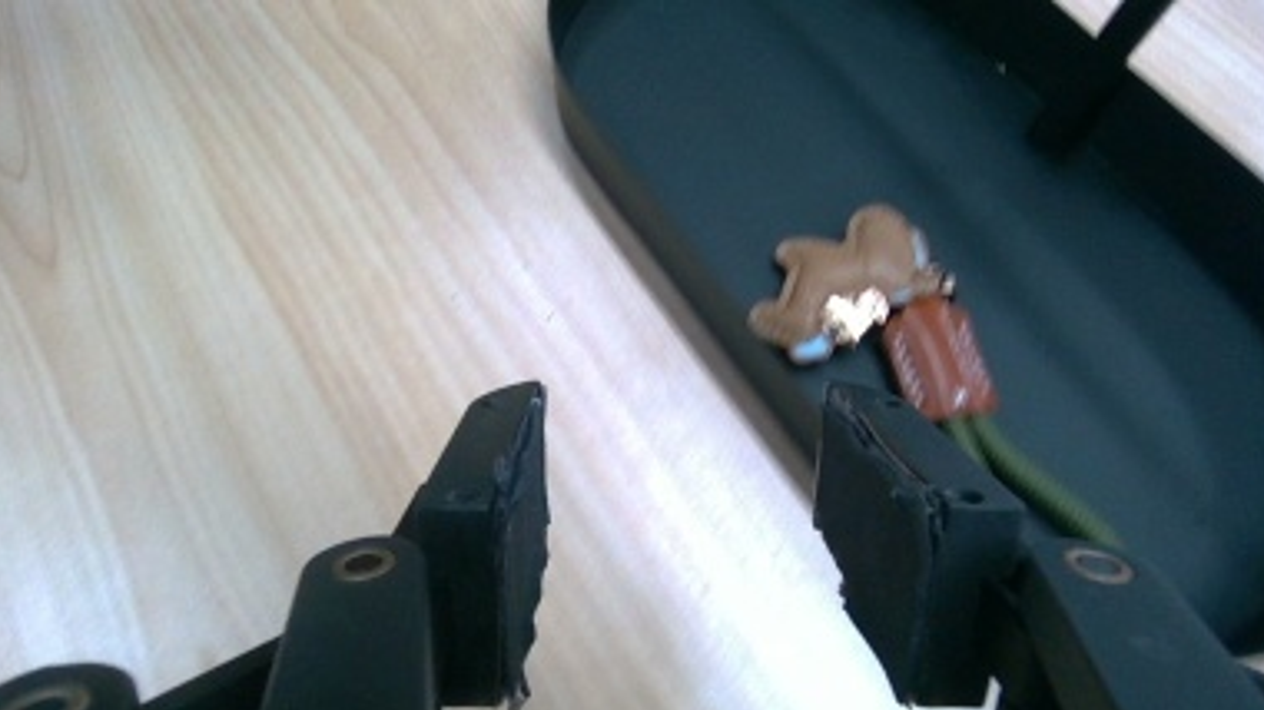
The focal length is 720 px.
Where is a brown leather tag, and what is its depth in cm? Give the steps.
Position in the image: (930, 336)
Endpoints: (916, 304), (957, 416)
Size in the image = sqrt((957 - 916)^2 + (416 - 304)^2) = 119 px
Physical size: about 3.5 cm
Depth = focal length * physical size / size in the image = 720 * 3.5 / 119 = 21.2 cm
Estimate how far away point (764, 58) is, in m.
0.264
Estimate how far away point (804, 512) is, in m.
0.202
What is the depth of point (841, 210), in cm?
23.9
